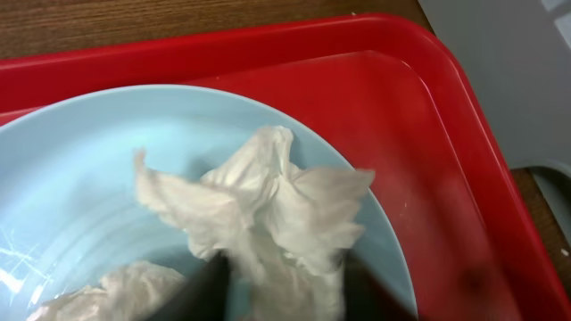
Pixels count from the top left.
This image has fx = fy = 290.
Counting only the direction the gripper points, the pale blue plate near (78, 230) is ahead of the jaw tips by 0.7 inches.
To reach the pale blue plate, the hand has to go left.
